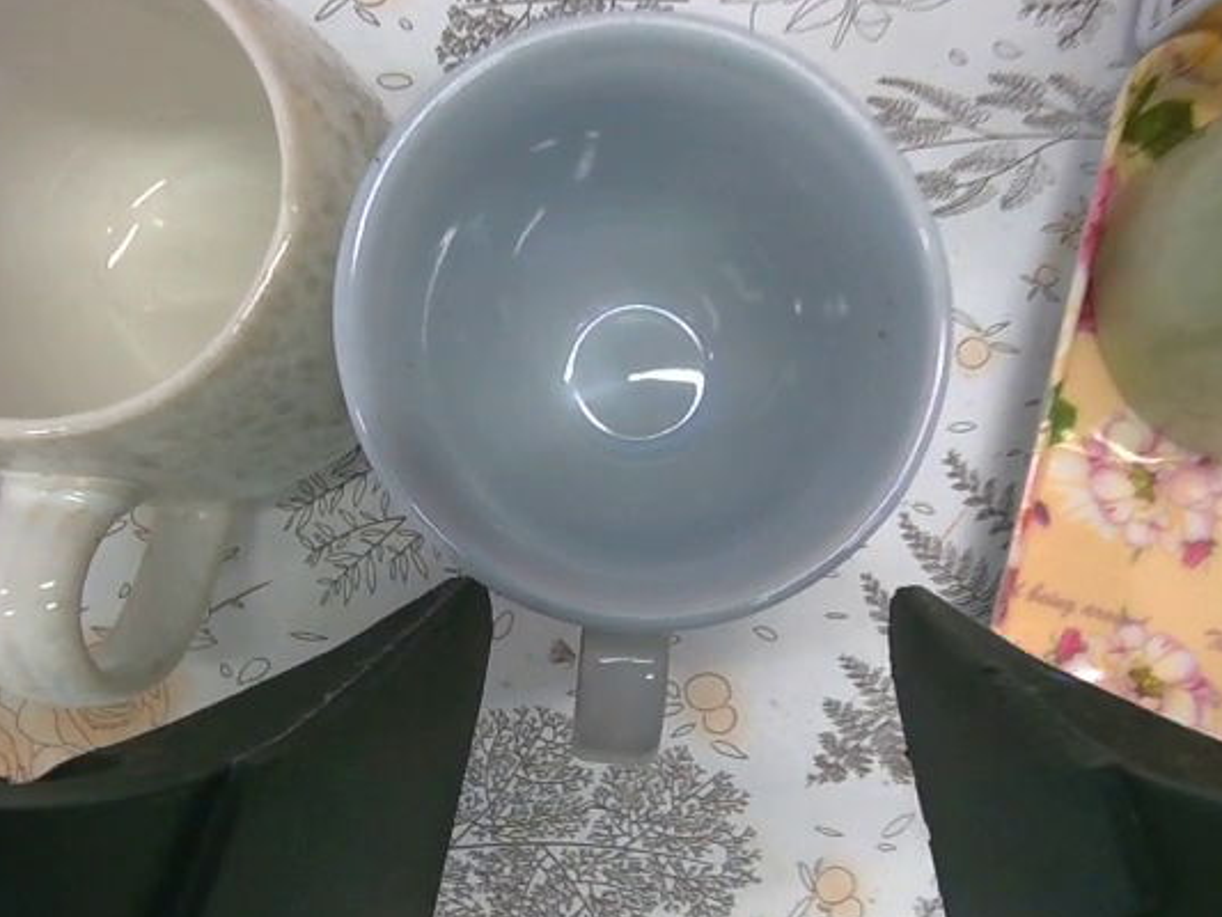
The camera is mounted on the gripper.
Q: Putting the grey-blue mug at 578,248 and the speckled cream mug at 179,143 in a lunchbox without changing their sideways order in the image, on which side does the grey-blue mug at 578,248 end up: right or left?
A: Right
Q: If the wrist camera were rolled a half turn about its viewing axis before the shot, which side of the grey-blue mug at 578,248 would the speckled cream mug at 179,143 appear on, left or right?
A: Right
